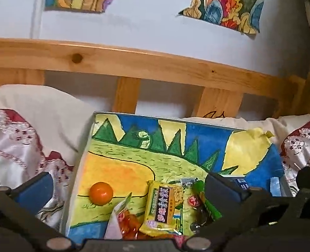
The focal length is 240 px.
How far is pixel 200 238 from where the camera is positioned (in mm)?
65

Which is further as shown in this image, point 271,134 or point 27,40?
point 271,134

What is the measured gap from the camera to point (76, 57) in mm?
410

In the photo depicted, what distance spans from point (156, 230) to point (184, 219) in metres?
0.07

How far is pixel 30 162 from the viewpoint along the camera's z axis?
32.6 cm

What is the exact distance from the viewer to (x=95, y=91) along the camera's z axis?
0.47 m

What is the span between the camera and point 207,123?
51.2 cm

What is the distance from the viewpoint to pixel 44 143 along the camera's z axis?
0.38m

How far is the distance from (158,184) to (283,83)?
0.47 meters

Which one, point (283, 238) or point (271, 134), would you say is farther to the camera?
point (271, 134)

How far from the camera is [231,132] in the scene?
0.47m

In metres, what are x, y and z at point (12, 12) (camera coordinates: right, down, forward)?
(-0.287, -0.232, 0.383)

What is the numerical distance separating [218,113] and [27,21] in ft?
1.58

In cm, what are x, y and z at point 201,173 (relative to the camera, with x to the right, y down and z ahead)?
(8.3, 8.4, 40.6)

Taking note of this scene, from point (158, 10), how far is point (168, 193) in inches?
14.81

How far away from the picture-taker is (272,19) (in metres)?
0.56

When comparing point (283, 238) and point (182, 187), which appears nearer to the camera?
point (283, 238)

